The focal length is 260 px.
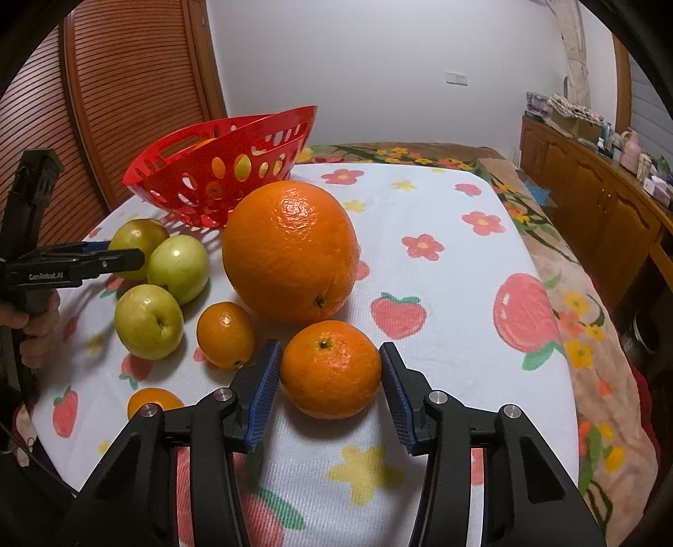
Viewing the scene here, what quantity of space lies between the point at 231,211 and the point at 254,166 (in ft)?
0.192

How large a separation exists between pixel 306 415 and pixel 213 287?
0.129 m

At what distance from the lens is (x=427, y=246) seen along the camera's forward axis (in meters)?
0.204

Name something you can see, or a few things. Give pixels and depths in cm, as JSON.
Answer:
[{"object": "small tangerine", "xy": [331, 369], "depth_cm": 9.7}]

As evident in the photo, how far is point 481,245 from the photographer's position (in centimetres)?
19.8

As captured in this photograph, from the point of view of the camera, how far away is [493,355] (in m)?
0.126

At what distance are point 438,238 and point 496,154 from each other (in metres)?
1.386

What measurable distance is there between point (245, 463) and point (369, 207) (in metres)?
0.243

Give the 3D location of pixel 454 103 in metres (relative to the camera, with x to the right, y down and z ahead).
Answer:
(0.975, -1.369, 1.503)

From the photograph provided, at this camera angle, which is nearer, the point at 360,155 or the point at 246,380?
the point at 246,380

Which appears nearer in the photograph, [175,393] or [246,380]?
[246,380]

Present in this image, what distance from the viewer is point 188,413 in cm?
6.9

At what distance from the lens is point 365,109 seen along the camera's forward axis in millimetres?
1725

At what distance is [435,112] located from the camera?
1606mm

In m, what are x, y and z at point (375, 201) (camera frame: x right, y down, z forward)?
(0.049, -0.082, 0.265)

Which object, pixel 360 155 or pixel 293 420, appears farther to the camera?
pixel 360 155

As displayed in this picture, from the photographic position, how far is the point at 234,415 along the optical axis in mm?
70

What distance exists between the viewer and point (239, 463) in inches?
3.92
